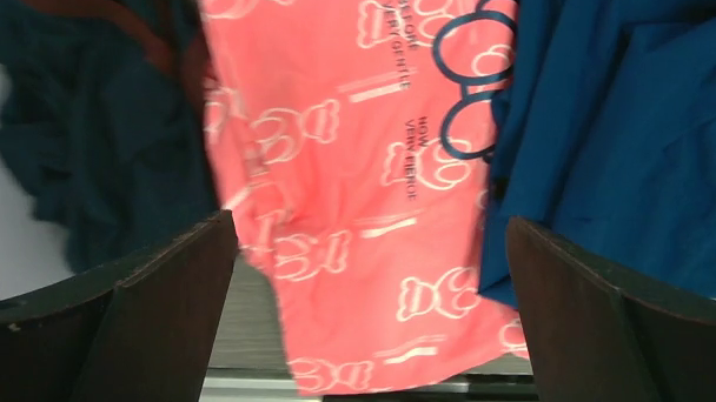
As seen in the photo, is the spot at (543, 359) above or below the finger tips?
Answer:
below
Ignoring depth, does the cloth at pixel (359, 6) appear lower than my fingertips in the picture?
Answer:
no
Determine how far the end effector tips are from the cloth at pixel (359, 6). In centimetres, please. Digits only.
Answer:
20.2
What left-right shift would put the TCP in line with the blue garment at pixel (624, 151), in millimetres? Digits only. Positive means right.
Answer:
145
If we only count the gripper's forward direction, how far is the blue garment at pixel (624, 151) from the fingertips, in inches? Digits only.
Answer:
3.8
